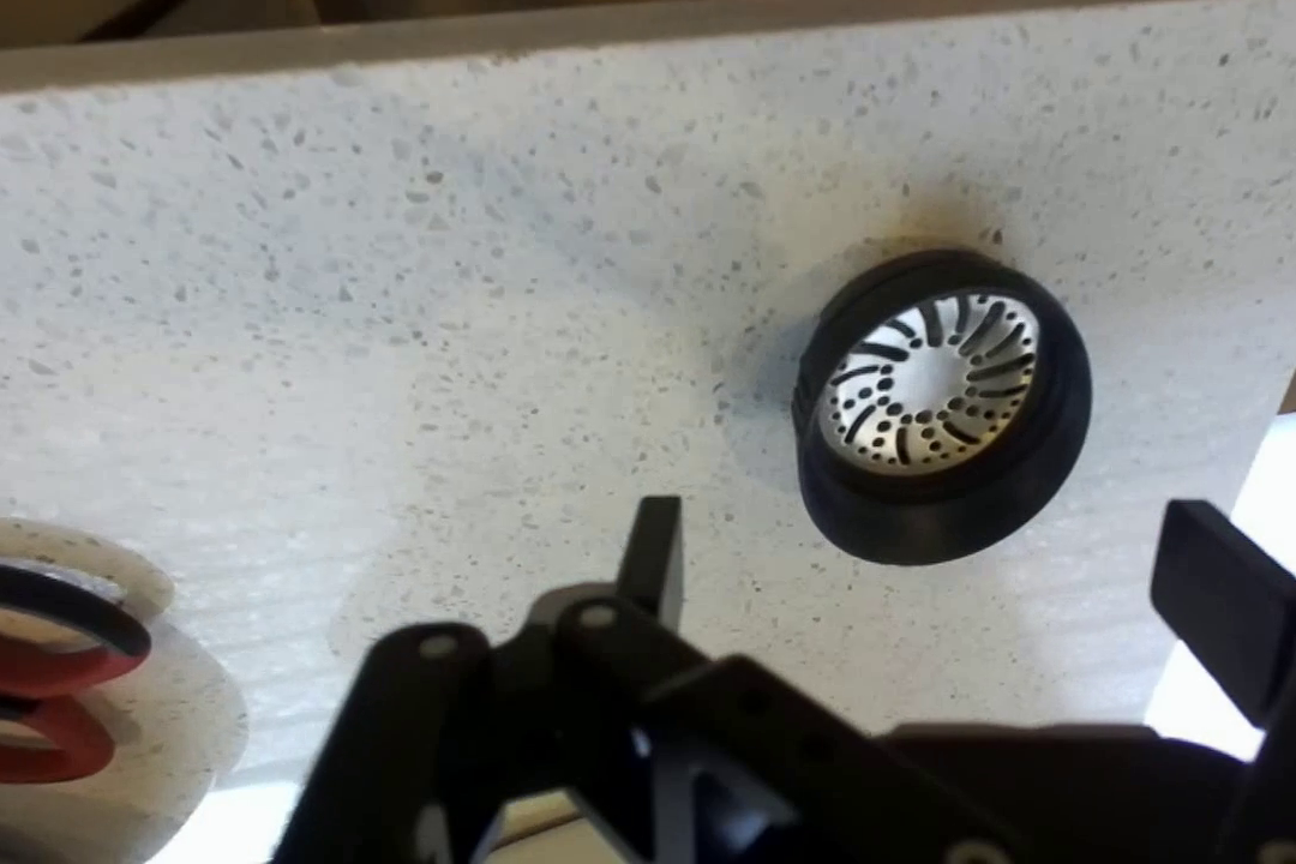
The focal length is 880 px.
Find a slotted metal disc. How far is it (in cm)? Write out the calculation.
Position in the image: (924, 391)
Endpoints: (830, 444), (1039, 327)
Span in the image = sqrt((1039 - 830)^2 + (444 - 327)^2) = 240 px
Physical span: about 6.7 cm
Depth = focal length * physical span / span in the image = 880 * 6.7 / 240 = 24.6 cm
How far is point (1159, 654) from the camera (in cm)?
39.6
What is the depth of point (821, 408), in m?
0.248
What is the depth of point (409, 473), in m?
0.255
